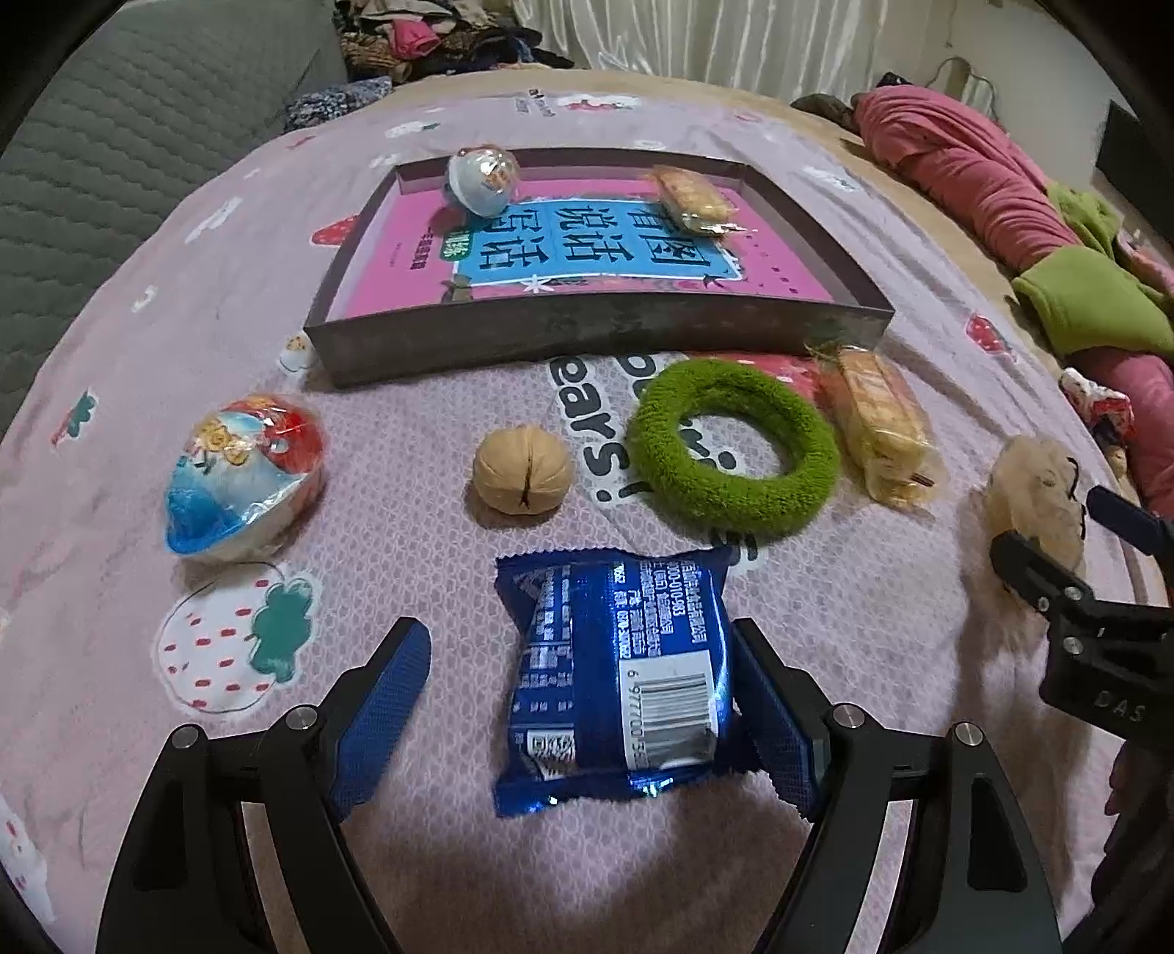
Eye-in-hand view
Query: Camera's view: is leftward or rightward the way to push the toy capsule at 243,476 so it ends up touching the walnut?
1: leftward
2: rightward
Result: 2
Query: Pushing the walnut in a straight line until it touches the wafer pack: which way does the walnut travel in the camera's view, right or left?
1: left
2: right
Result: 2
Query: If rows were numbered upward starting from the bottom edge, which of the blue snack packet at 624,674 or the walnut would be in a higher-numbered row?
1: the walnut
2: the blue snack packet
Result: 1
Query: If you cropped inward from the right edge of this photo, which would be cut off first, the wafer pack or the toy capsule at 243,476?
1: the toy capsule
2: the wafer pack
Result: 2
